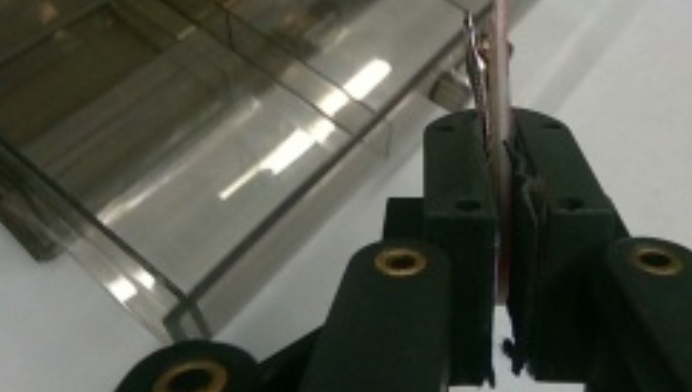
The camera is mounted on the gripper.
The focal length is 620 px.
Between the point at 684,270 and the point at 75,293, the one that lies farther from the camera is the point at 75,293.
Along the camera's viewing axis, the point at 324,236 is 8 inches out.
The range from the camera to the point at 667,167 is 9 inches.
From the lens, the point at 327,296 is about 8 inches away.
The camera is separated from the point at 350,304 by 3 inches.
